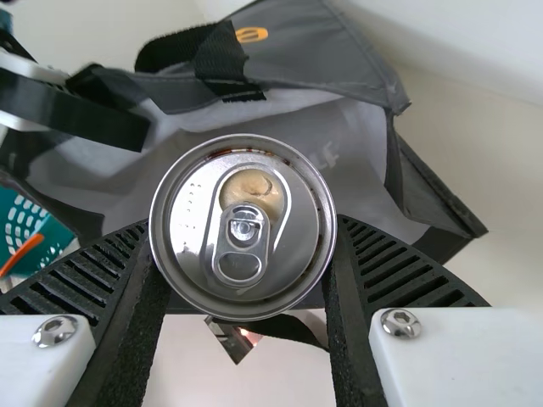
Q: Estimate the camera's range to the surface at (372, 32). Reply in plain English.
A: 0.45 m or so.
Q: Is the surface at (61, 118) or is the surface at (448, 16) the farther one from the camera? Reply in plain English.
A: The surface at (448, 16) is the more distant one.
Q: Q: distance between the surface at (448, 16) and the surface at (244, 254)? Reply in plain English.
A: They're about 0.39 m apart.
Q: Estimate the true distance between the surface at (61, 118) and the surface at (372, 32). Reply in plain English.
A: Close to 0.41 m.
Q: What's the camera's distance to the surface at (268, 312)? Reply in plain English.
A: About 0.09 m from the camera.
Q: Under 0.06 m from the camera, the surface at (244, 254)?
A: No
